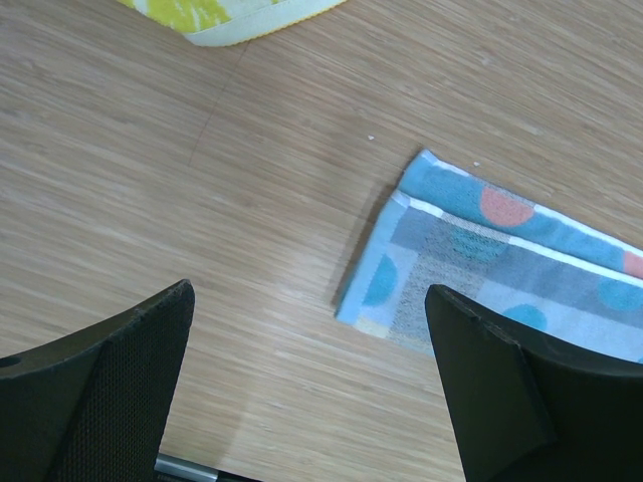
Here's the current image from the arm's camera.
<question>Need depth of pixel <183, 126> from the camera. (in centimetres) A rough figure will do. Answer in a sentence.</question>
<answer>The estimated depth of pixel <183, 126> from the camera is 27 cm.</answer>
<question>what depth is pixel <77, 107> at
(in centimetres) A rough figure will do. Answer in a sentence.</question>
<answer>The z-distance from the camera to pixel <77, 107> is 26 cm.</answer>
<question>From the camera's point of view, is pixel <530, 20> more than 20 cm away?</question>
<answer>yes</answer>
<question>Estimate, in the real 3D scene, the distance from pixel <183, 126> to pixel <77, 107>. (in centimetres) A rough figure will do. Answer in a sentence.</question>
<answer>The actual distance between pixel <183, 126> and pixel <77, 107> is close to 7 cm.</answer>
